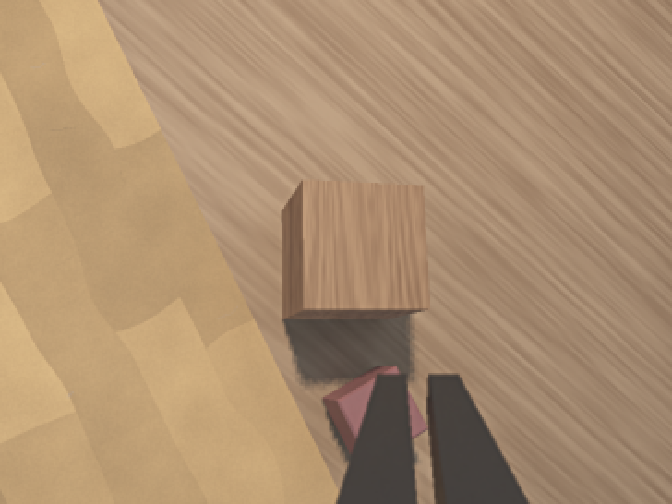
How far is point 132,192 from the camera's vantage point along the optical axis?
0.813 ft

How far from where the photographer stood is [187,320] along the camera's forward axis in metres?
0.245

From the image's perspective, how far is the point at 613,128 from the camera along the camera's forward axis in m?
0.309

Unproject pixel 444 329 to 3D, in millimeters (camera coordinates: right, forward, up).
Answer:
(45, 269, -32)

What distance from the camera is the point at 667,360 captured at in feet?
0.961

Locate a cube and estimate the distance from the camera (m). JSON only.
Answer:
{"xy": [355, 252], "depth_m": 0.219}

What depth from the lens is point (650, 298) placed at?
0.973 feet

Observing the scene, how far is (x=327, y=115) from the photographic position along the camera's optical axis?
0.274 metres

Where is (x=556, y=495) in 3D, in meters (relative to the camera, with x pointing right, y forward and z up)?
(0.091, 0.269, -0.100)

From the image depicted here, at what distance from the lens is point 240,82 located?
0.267m

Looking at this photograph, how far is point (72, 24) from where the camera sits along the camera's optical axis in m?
0.254

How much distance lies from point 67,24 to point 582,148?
23.5cm
